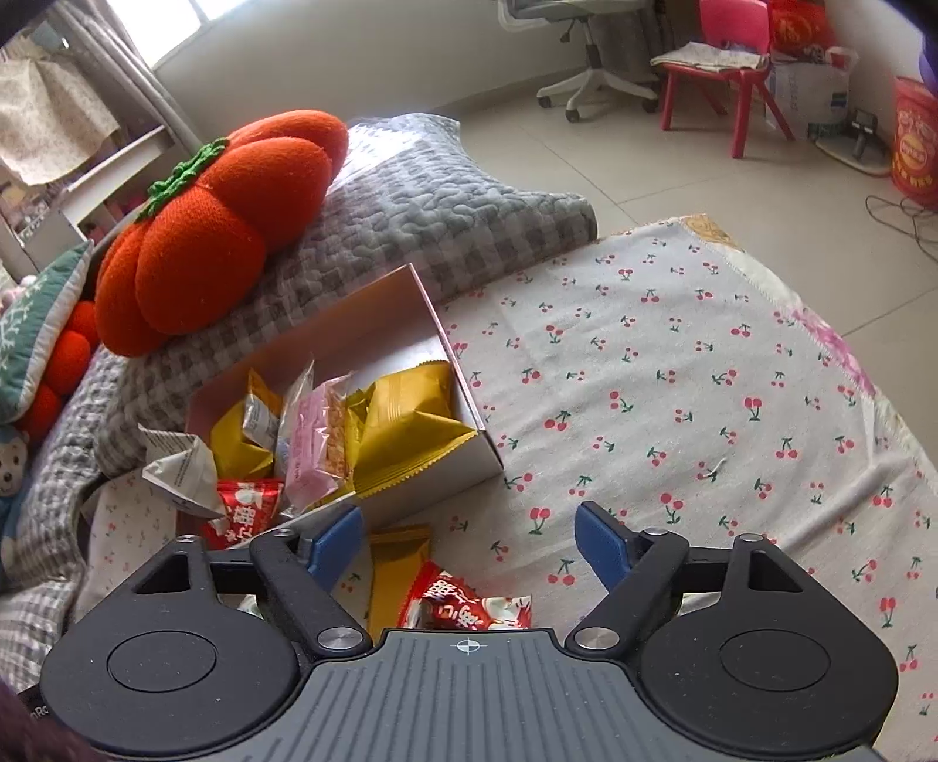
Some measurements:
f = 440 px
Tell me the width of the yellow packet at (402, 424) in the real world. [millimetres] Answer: 71
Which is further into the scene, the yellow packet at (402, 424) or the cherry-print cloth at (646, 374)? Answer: cherry-print cloth
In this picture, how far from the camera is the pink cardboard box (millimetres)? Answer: 383
